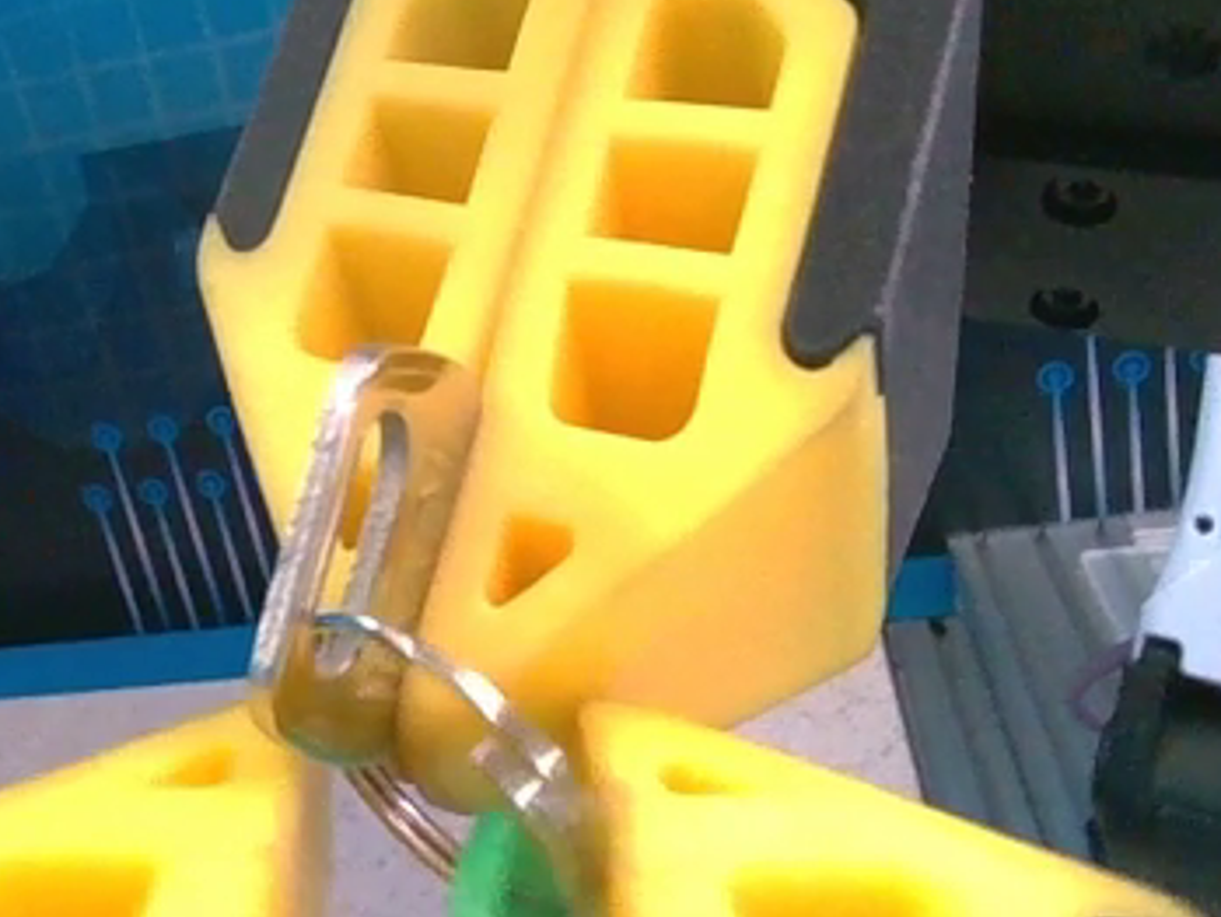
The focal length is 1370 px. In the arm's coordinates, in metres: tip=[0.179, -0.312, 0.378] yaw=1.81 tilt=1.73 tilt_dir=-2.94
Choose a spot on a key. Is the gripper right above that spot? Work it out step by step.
Key: at (351, 544)
Where the gripper would land: (445, 778)
Error right in the image ≈ -0.002 m
Error up in the image ≈ 0.000 m
Image right, in the arm's axes = (cos(yaw), sin(yaw)) = (cos(1.81), sin(1.81)) = (-0.237, 0.972)
Image up, in the arm's axes = (-sin(yaw), cos(yaw)) = (-0.972, -0.237)
Move = error right · image right + error up · image up = -0.002 · (-0.237, 0.972) + 0.000 · (-0.972, -0.237) = (0.000, -0.002) m
Target = tip + move = (0.179, -0.312) + (0.000, -0.002) = (0.179, -0.314) m
Length of the move = √(0.000² + (-0.002)²) = 0.002 m
Lined up (within 0.02 m)? 0.002 < 0.02, so yes
